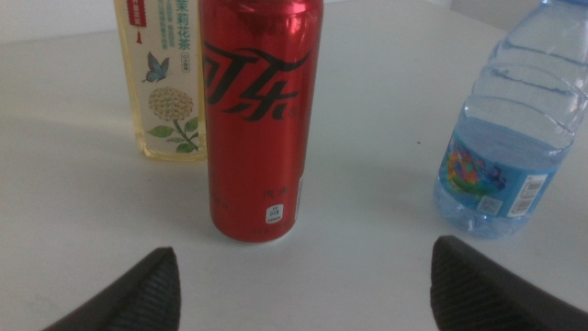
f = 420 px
Query: By how much, and which way, is the red soda can at pixel x=255, y=119 off to the side of the gripper in centimetres?
Result: 2.2 centimeters left.
Query: The gripper tips — how far from the pale-yellow tea bottle at pixel x=164, y=78 in centimetres?
Result: Around 19.0 centimeters.
Query: How far ahead, along the approach direction, is the red soda can at pixel x=255, y=119 from the gripper fingers in centimetres?
Result: Around 9.0 centimeters.
